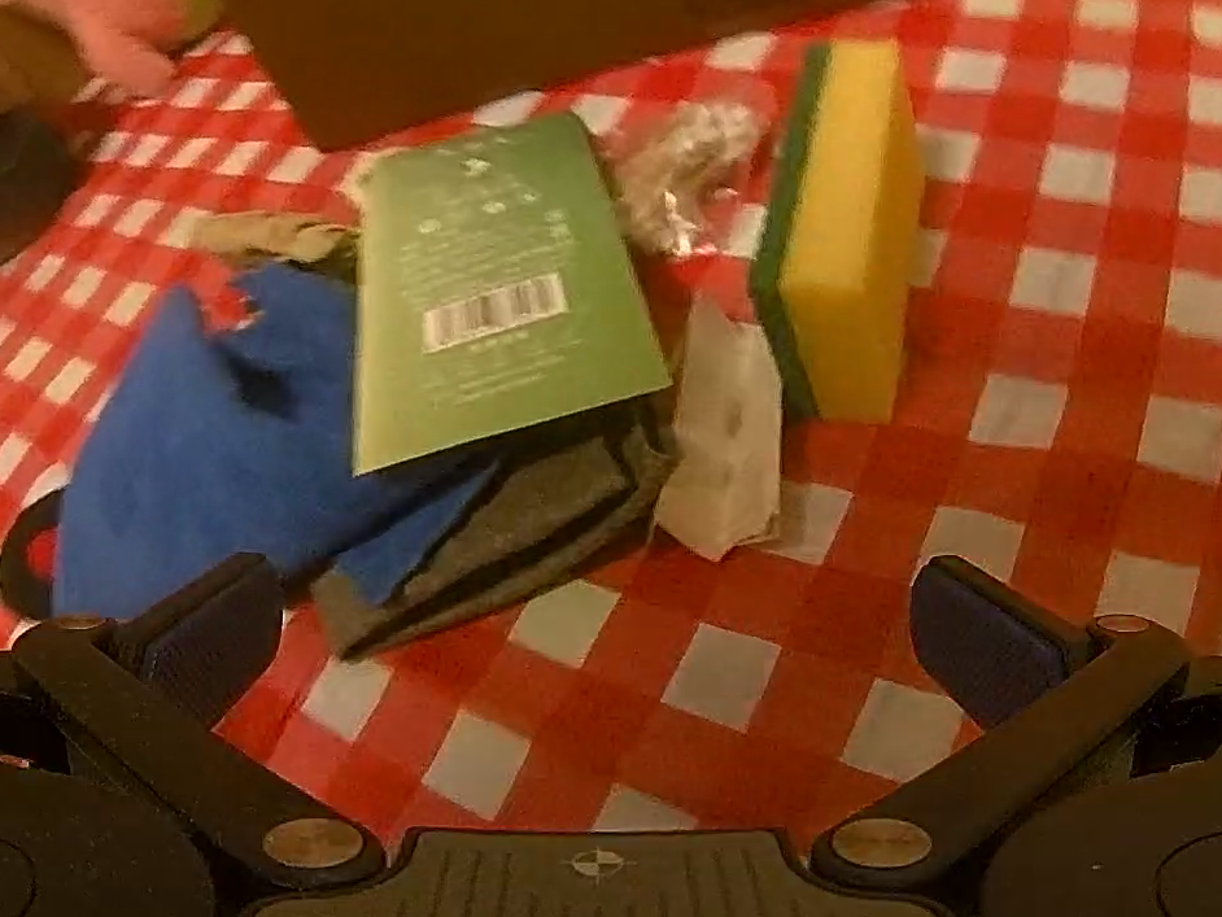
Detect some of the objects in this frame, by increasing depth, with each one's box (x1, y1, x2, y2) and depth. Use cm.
- yellow green sponge: [750, 42, 924, 423], 25.5 cm
- gray cloth: [311, 401, 676, 658], 27.9 cm
- white paper piece: [655, 297, 782, 559], 27.9 cm
- blue cloth: [53, 263, 496, 617], 29.6 cm
- green book: [354, 113, 669, 472], 31.6 cm
- clear plastic wrapper: [610, 79, 776, 259], 36.7 cm

